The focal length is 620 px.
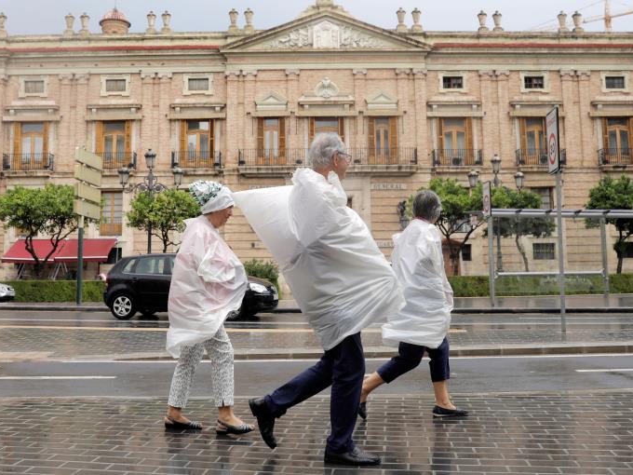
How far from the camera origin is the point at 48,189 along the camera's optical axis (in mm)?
28225

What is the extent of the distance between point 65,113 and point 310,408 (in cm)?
3337

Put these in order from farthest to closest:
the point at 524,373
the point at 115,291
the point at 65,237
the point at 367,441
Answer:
1. the point at 65,237
2. the point at 115,291
3. the point at 524,373
4. the point at 367,441

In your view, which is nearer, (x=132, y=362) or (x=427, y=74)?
(x=132, y=362)

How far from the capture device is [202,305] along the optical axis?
466cm

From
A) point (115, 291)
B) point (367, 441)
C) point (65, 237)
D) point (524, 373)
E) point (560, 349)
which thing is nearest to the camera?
point (367, 441)

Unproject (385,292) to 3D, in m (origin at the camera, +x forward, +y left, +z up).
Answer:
(3.98, -0.45, -0.36)

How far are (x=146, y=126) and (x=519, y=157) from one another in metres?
20.8

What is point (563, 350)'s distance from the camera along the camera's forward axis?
8.82 metres

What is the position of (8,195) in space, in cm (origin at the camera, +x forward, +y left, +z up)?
(2798, 1390, 191)

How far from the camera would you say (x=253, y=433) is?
4599mm

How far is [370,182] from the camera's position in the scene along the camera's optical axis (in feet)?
110

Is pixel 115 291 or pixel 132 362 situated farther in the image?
pixel 115 291

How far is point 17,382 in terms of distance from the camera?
23.0 ft

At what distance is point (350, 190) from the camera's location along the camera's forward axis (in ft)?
110

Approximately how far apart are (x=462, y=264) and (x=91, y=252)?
1969 cm

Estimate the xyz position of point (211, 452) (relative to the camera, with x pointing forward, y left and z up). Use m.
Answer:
(4.09, 0.69, -1.42)

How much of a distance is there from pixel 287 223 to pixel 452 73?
32.8 m

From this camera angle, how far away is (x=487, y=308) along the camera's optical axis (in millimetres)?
17559

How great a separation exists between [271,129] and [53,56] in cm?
1285

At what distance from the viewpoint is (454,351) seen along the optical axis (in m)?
8.75

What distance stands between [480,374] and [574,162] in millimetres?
30298

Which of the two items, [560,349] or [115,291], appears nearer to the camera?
[560,349]
